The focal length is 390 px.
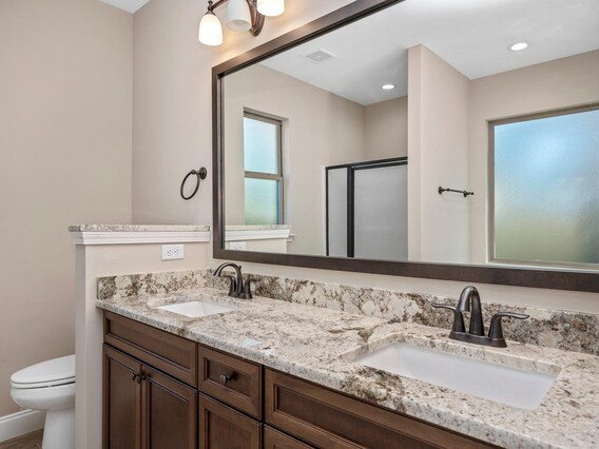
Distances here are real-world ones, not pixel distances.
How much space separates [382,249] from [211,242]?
1.14m

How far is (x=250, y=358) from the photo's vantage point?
3.63 feet

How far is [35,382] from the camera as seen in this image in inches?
78.7

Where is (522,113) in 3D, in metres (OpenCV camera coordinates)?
(0.67, -0.33, 1.14)

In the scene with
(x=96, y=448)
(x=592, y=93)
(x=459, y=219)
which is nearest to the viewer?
(x=592, y=93)

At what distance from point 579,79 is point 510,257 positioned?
0.53 metres

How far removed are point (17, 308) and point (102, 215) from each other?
78 centimetres

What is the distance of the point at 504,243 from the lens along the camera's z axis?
1.17m

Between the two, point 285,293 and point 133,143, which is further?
point 133,143

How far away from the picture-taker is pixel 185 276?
2.19 m

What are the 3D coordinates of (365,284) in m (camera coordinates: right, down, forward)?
(0.26, 0.24, 1.53)

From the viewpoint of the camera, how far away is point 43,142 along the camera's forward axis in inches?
103

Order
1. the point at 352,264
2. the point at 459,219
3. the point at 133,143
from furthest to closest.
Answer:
the point at 133,143 > the point at 352,264 > the point at 459,219

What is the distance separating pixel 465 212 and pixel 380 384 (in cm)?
68

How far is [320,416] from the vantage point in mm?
948

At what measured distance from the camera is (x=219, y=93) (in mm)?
2221

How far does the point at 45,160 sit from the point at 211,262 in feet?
4.51

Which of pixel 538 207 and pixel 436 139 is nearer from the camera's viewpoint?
pixel 538 207

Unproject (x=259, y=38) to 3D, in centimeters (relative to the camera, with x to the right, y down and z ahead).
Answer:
(-20, -95, 199)

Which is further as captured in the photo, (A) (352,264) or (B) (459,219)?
(A) (352,264)

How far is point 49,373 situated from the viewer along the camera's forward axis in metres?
2.08

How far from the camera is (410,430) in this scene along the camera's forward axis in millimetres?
787

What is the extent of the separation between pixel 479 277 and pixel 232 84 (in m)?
1.64
